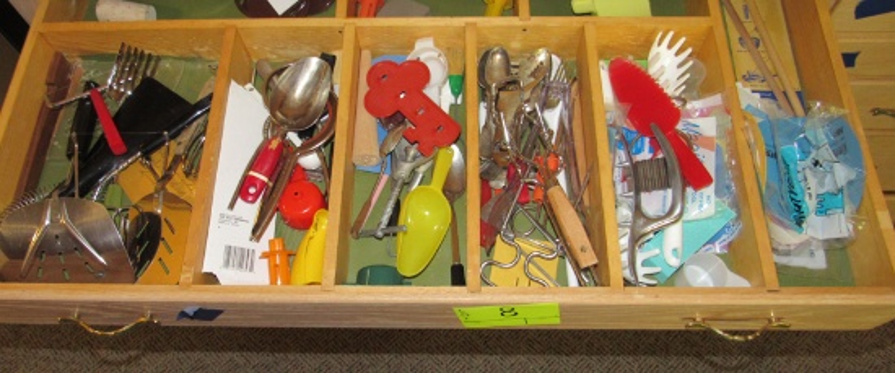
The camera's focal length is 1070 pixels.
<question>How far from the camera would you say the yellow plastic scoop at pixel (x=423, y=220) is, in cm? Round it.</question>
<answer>About 114 cm.</answer>
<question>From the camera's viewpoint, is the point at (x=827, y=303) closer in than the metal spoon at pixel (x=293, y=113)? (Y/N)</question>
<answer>Y</answer>
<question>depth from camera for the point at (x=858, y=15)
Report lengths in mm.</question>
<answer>1309 mm.</answer>
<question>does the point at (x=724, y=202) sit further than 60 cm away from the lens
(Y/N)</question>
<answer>Y</answer>
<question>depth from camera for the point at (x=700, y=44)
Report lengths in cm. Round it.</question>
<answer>124 cm.</answer>
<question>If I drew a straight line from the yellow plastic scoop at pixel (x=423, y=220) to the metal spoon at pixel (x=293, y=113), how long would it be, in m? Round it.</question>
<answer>Close to 0.20 m.</answer>
